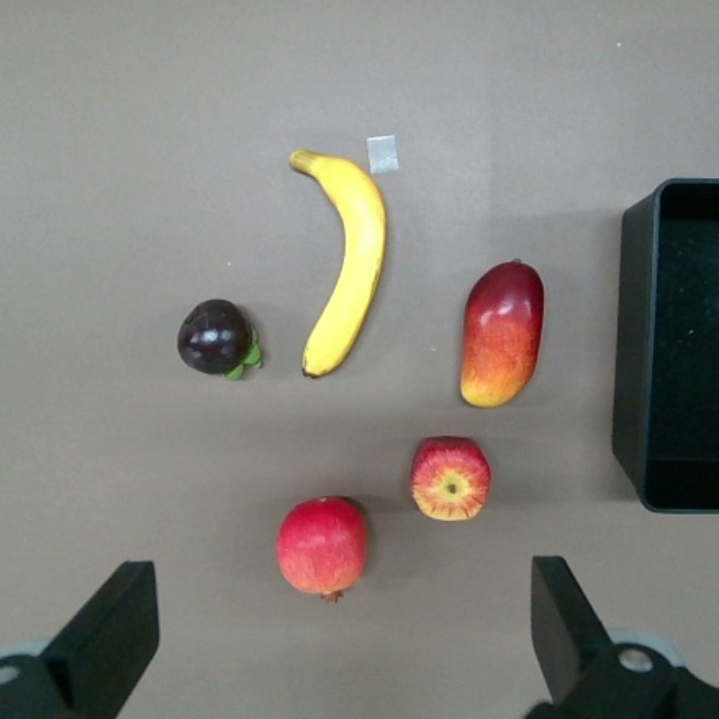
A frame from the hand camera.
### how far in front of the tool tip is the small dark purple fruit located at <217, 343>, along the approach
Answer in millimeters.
roughly 347mm

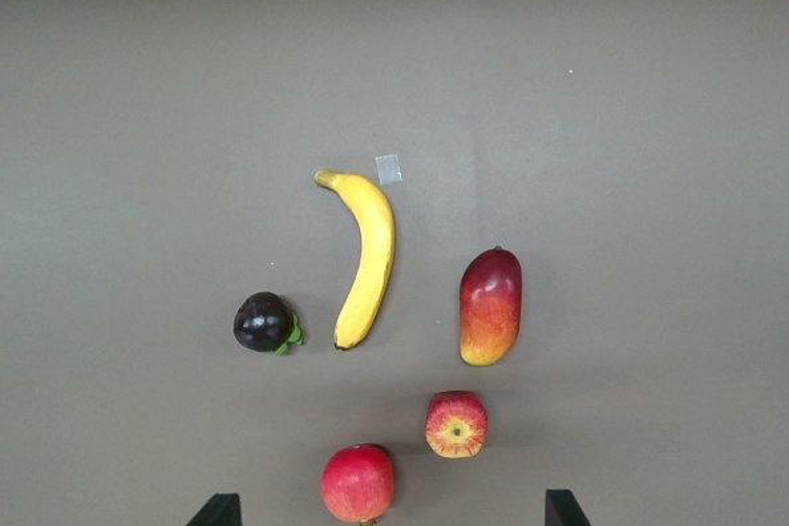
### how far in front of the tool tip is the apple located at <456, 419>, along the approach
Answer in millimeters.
roughly 342mm

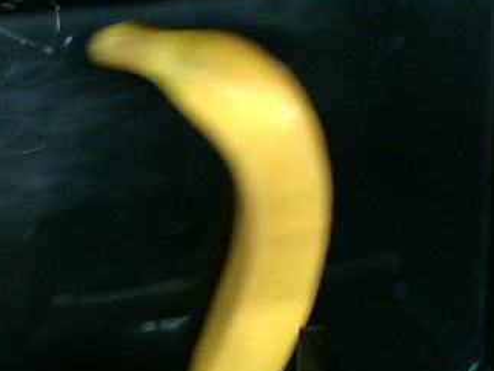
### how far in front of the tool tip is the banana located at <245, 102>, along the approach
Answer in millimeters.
roughly 72mm

